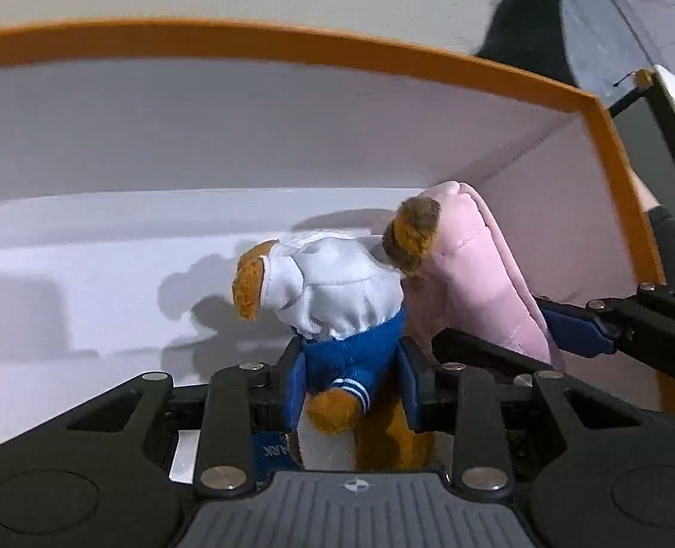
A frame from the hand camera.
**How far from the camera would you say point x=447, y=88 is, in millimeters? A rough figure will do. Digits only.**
160

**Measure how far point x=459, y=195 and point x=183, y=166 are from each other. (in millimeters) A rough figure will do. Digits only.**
118

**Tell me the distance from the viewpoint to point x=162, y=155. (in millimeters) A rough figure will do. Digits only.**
171

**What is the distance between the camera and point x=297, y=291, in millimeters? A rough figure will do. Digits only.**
135

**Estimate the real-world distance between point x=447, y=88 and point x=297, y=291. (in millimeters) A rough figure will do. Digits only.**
99

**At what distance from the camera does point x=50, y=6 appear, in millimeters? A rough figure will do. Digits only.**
213

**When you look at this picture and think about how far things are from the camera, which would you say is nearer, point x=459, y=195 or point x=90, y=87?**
point x=90, y=87

